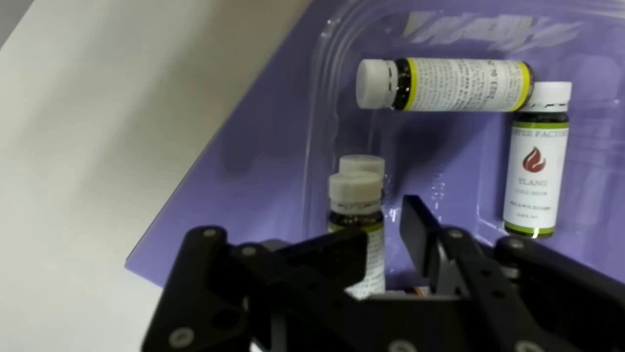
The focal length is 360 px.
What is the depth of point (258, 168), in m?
0.182
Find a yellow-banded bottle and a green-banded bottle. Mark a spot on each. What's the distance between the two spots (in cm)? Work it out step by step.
Yellow-banded bottle: at (464, 85), depth: about 16.4 cm
Green-banded bottle: at (534, 178), depth: about 18.4 cm
Gap in the image plane: about 6.1 cm
Depth gap = 18.4 - 16.4 = 2.0 cm
Straight-line distance = sqrt(gap in the image plane^2 + depth gap^2) = sqrt(6.1^2 + 2.0^2) = 6.4 cm
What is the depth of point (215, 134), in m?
0.176
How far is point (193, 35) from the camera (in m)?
0.164
